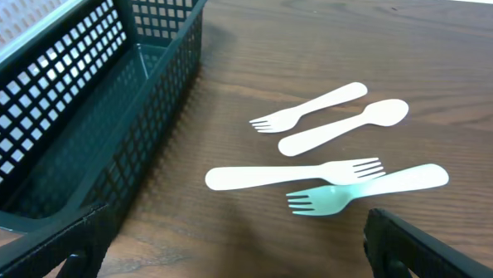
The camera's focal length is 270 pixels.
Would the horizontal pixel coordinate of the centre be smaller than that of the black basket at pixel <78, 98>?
No

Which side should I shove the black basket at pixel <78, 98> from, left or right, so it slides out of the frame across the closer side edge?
Right

